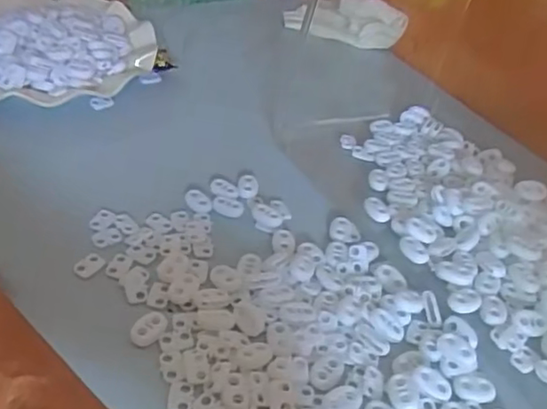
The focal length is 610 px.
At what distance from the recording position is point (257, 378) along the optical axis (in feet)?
1.051

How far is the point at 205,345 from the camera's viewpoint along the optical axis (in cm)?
33.5

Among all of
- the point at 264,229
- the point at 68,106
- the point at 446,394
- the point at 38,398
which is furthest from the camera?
the point at 68,106

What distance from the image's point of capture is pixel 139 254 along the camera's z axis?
1.258 feet

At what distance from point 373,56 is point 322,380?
0.406 m

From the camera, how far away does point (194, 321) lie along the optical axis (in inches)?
13.73

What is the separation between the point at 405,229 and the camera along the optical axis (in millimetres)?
410

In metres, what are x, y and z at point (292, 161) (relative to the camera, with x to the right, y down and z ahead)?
(0.015, -0.034, 0.478)

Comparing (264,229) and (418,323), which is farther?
(264,229)

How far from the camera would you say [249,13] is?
67.7cm

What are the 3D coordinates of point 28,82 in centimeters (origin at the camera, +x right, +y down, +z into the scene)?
(-19.5, -9.7, 48.0)

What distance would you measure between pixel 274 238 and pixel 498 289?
143 mm

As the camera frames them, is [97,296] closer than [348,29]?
Yes

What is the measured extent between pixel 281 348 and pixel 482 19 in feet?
1.197

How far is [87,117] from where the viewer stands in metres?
0.488

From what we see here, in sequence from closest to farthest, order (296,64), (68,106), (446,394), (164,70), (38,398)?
(38,398) → (446,394) → (68,106) → (164,70) → (296,64)

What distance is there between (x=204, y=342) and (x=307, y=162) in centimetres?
18.9

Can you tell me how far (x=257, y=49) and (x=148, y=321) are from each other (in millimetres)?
373

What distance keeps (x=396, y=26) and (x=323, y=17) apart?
87 mm

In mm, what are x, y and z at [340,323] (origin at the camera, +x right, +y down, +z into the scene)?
(38, 68, 356)

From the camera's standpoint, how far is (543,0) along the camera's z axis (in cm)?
48.4

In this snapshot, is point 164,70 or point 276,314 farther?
point 164,70

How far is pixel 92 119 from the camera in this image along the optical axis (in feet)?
1.601
